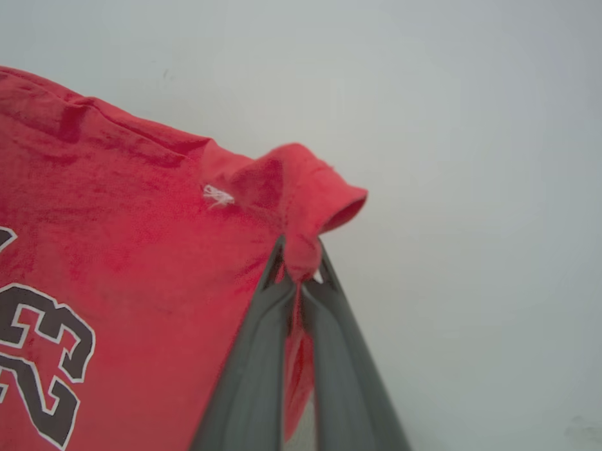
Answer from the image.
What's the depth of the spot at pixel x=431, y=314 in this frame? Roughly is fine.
The spot at pixel x=431, y=314 is at a depth of 42 cm.

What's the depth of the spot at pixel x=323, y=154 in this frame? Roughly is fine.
The spot at pixel x=323, y=154 is at a depth of 38 cm.

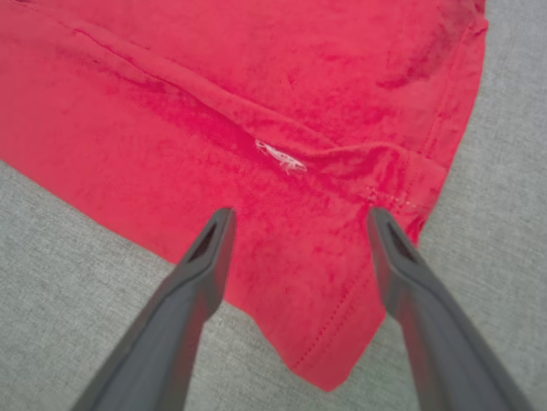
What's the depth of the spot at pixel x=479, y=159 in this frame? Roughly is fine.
The spot at pixel x=479, y=159 is at a depth of 16 cm.

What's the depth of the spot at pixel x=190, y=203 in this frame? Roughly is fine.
The spot at pixel x=190, y=203 is at a depth of 17 cm.

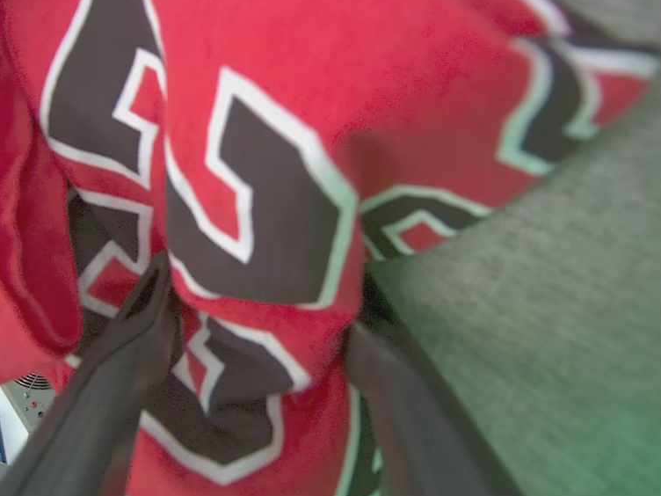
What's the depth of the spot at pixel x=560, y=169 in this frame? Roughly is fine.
The spot at pixel x=560, y=169 is at a depth of 7 cm.

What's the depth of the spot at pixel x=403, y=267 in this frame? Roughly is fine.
The spot at pixel x=403, y=267 is at a depth of 9 cm.

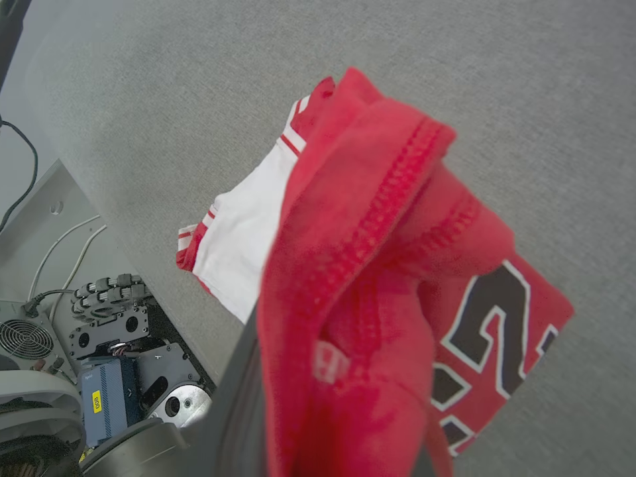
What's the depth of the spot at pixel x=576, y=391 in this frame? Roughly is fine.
The spot at pixel x=576, y=391 is at a depth of 17 cm.

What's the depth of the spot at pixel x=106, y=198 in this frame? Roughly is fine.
The spot at pixel x=106, y=198 is at a depth of 33 cm.

